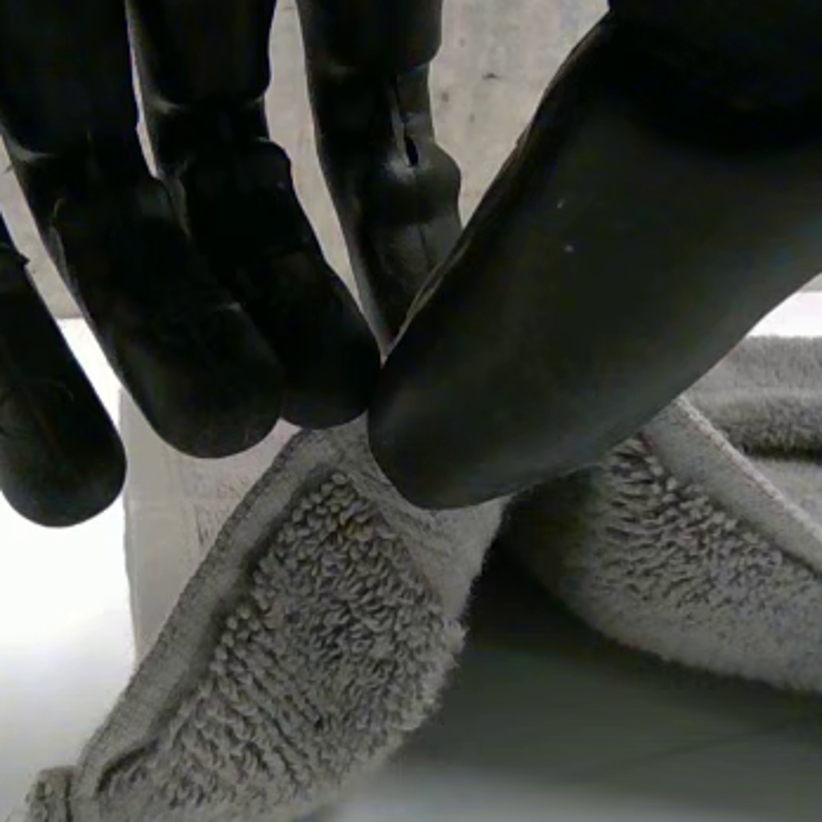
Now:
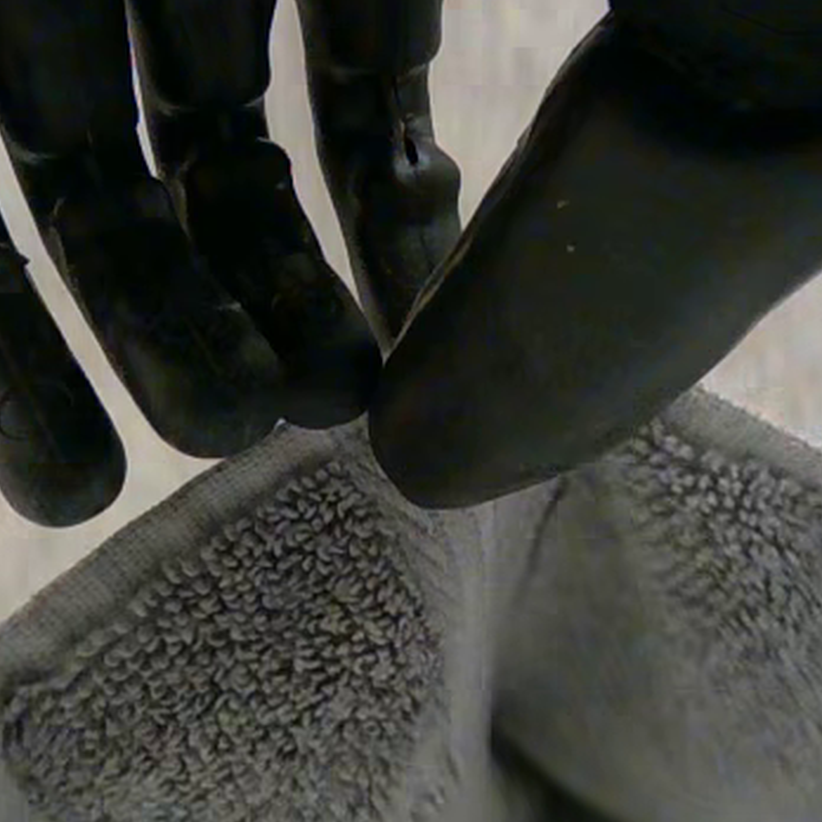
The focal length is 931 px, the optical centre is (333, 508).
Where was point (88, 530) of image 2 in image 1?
hidden
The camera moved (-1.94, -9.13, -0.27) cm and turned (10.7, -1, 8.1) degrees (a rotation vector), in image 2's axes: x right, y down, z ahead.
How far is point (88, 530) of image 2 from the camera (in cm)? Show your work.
In image 1: hidden, so can't triangulate
Depth ≈ 64.2 cm
